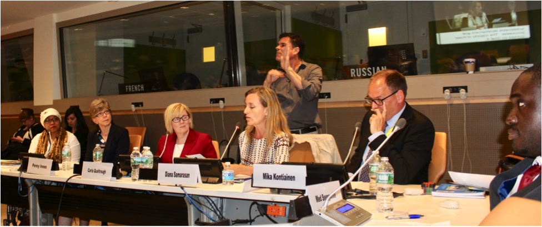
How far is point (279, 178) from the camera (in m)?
1.882
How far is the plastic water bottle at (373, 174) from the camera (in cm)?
190.0
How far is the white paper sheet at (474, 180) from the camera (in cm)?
180.3
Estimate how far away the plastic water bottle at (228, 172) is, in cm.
218.9
